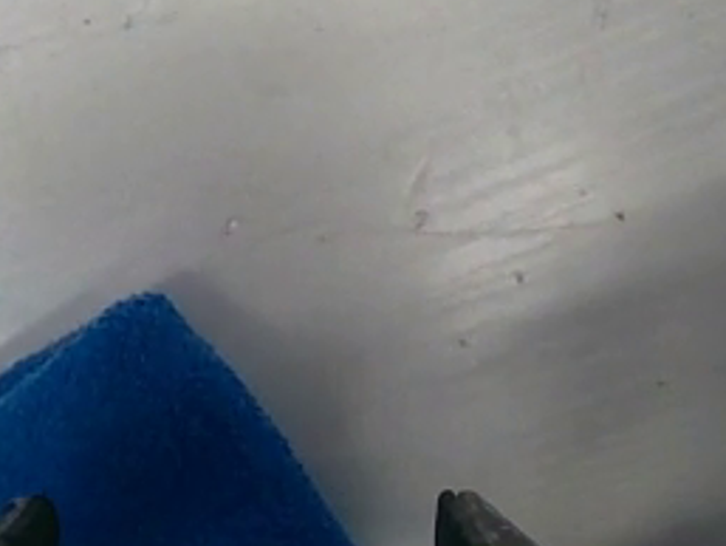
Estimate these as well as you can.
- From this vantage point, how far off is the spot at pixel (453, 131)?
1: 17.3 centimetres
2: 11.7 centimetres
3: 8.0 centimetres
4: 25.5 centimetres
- 1
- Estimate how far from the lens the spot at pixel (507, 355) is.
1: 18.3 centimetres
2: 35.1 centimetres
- 1
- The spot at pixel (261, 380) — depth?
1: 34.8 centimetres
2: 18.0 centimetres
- 2
